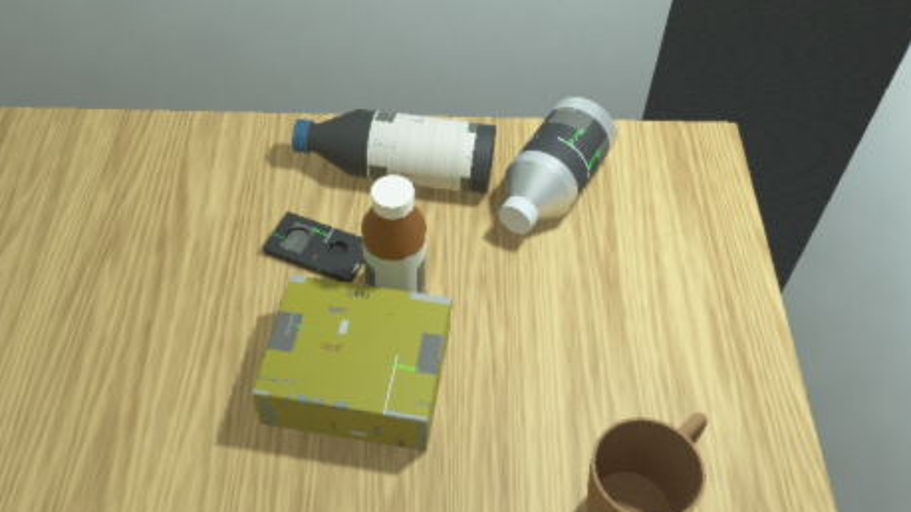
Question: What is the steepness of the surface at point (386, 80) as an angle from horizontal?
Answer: 90°

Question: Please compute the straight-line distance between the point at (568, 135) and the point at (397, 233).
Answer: 0.20 meters

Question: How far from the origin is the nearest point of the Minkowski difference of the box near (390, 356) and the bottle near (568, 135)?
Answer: 0.10 meters

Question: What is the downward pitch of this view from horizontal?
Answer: 52°

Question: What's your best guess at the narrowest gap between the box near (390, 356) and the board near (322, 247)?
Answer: 0.03 meters

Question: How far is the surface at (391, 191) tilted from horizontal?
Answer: 0°

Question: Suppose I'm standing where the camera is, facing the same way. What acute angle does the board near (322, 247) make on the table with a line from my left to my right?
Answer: 23°

